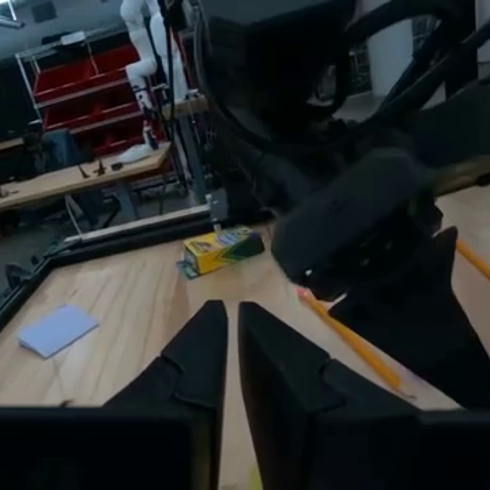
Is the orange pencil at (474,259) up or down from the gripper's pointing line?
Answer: down
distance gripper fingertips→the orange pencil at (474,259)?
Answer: 17.7 inches
